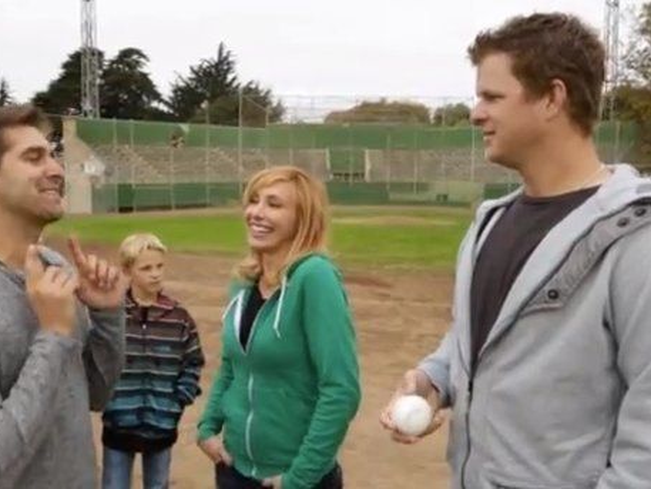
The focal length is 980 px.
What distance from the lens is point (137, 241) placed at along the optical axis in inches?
186

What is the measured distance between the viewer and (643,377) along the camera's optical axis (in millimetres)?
2109

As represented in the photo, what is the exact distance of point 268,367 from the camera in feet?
11.0

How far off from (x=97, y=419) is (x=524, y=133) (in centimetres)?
520

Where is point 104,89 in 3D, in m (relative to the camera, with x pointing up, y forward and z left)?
(10.91, 67.99, 15.51)

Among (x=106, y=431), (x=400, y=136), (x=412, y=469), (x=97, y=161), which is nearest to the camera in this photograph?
(x=106, y=431)

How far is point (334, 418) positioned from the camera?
10.7ft

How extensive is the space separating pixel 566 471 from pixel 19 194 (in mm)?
1542

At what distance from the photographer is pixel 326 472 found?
11.0 feet

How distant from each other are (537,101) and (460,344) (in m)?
0.65

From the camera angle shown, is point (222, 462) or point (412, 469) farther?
point (412, 469)

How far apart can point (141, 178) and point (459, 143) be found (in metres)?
12.9

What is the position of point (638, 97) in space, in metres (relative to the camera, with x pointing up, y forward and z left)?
(4.73, 31.90, -10.10)

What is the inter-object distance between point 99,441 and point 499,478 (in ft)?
15.1

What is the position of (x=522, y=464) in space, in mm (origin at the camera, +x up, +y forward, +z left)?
(-515, 2311, -461)

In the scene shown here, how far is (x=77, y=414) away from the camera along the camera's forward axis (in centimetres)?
262

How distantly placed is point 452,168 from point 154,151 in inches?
475

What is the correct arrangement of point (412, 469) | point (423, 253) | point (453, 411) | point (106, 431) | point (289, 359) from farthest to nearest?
point (423, 253)
point (412, 469)
point (106, 431)
point (289, 359)
point (453, 411)

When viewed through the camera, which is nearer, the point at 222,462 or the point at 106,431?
the point at 222,462

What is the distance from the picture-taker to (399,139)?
4084 centimetres

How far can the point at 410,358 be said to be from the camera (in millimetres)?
9714

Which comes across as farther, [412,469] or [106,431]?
[412,469]

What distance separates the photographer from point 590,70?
2338 mm
